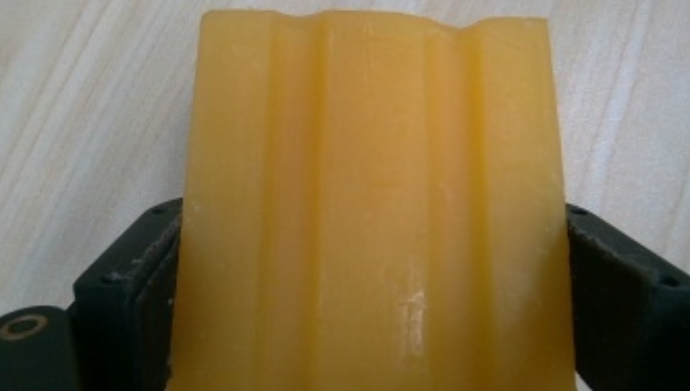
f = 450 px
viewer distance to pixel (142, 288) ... 7 centimeters
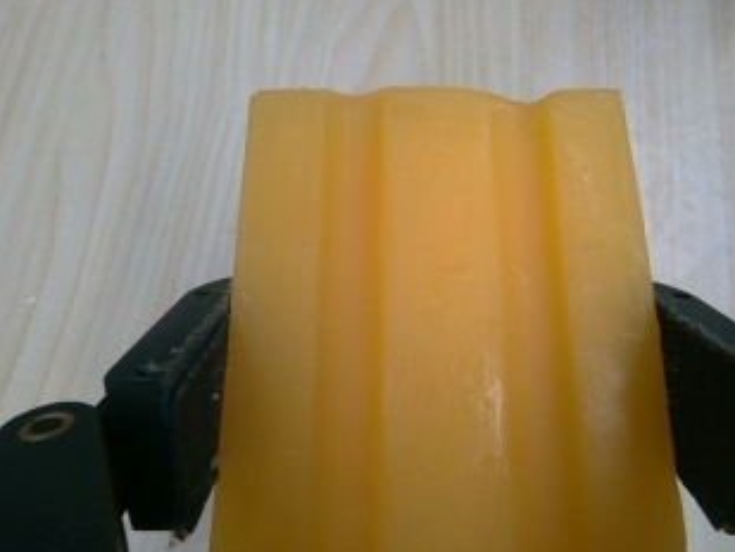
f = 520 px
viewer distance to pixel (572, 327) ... 8 centimeters
